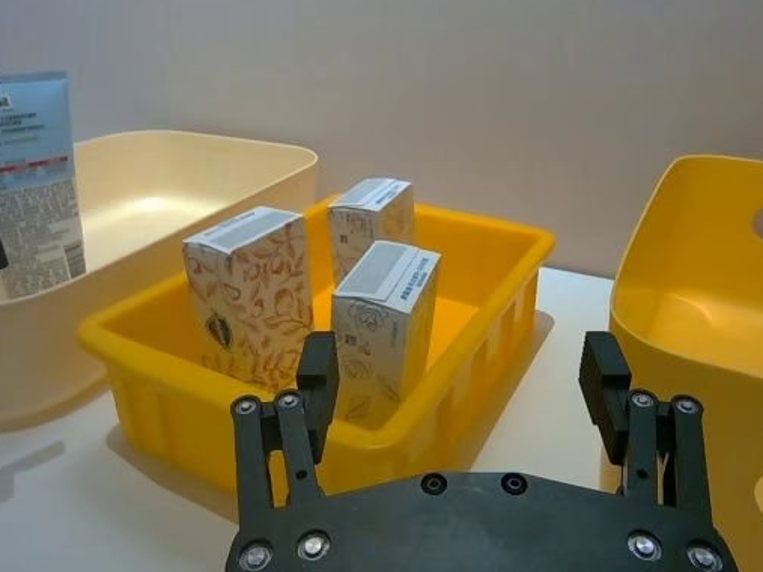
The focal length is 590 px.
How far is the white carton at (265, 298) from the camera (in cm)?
33.6
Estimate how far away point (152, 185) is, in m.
0.64
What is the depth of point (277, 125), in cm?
59.0
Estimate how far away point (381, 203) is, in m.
0.36
